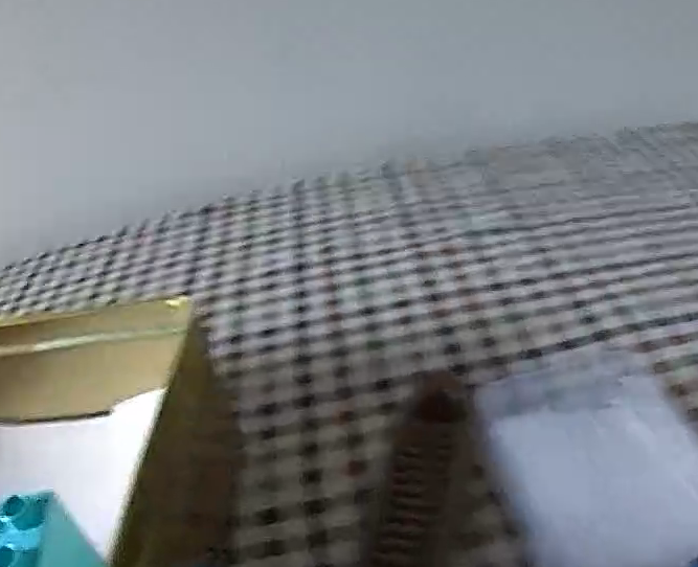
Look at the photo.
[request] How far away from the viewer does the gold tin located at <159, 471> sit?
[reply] ~14.1 cm
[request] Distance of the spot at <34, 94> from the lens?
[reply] ~35.1 cm
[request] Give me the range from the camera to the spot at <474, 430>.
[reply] ~17.6 cm
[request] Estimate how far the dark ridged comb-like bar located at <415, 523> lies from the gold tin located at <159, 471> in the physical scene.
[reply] ~6.5 cm
